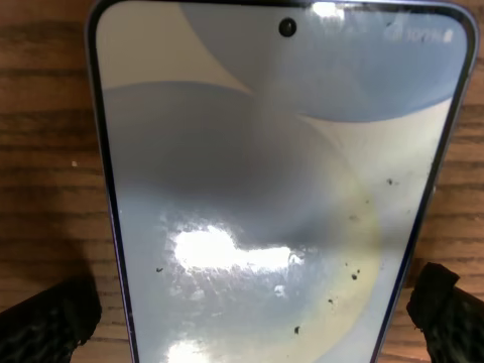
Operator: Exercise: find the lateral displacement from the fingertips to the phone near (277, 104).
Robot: Right by 1 cm.
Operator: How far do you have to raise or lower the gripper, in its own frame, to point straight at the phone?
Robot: Up by 6 cm.
